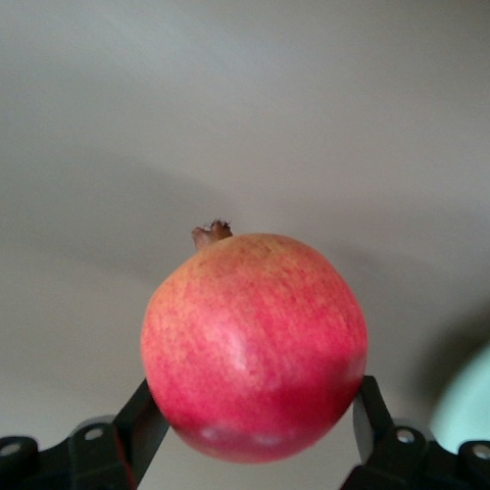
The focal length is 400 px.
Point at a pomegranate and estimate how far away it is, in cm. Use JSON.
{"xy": [254, 336], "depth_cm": 11.7}
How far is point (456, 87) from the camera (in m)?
0.233
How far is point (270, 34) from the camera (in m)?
0.234
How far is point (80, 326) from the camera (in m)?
0.299
